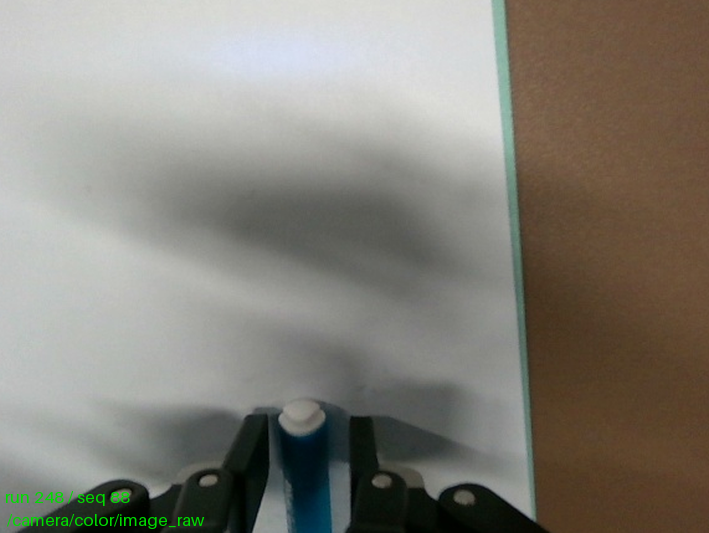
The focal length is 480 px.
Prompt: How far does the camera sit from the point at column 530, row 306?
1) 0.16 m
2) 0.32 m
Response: 1

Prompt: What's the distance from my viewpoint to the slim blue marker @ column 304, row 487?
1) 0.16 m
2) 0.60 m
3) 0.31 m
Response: 1

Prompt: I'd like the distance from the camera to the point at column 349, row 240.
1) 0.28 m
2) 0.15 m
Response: 2

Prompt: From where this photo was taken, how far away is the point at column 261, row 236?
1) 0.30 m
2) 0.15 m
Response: 2

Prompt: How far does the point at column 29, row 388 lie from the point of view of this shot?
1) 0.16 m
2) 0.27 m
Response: 1

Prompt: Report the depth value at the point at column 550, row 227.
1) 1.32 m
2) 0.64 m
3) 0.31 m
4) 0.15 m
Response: 4

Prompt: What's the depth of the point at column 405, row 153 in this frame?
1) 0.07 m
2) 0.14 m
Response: 2

